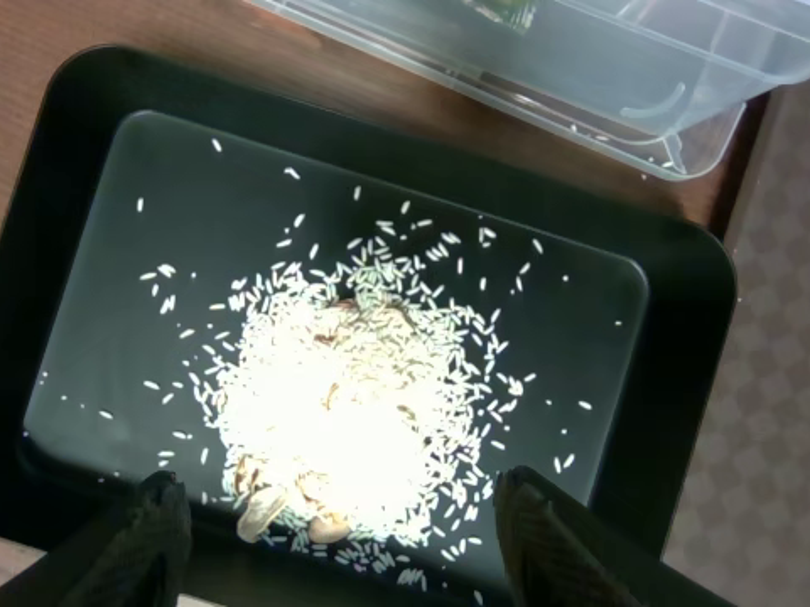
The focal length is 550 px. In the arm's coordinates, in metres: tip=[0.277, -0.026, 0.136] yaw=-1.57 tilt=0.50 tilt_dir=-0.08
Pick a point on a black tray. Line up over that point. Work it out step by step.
Black tray: pixel (135, 112)
Where the gripper would land: (320, 398)
Gap right in the image ≈ -0.081 m
Gap up in the image ≈ 0.124 m
Image right, in the arm's axes = (cos(yaw), sin(yaw)) = (cos(-1.57), sin(-1.57)) = (0.001, -1.000)
Image up, in the arm's axes = (-sin(yaw), cos(yaw)) = (1.000, 0.001)
Move = gap right × image right + gap up × image up = -0.081 × (0.001, -1.000) + 0.124 × (1.000, 0.001) = (0.124, 0.081) m
New position = tip + move = (0.277, -0.026) + (0.124, 0.081) = (0.401, 0.055) m
Length of the move = √(0.124² + 0.081²) = 0.148 m
Lined up to begin with (within 0.02 m)? 0.148 ≥ 0.02, so no
